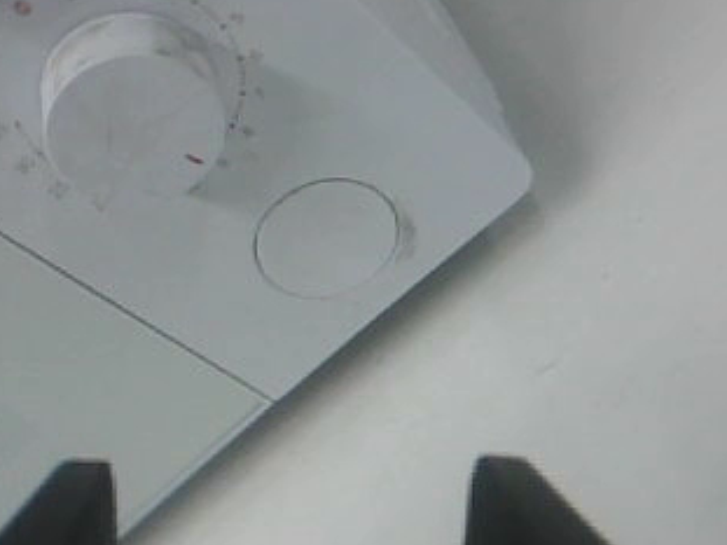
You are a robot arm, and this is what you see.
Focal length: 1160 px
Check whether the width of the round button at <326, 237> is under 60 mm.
Yes
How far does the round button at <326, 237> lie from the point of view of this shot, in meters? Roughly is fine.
0.28 m
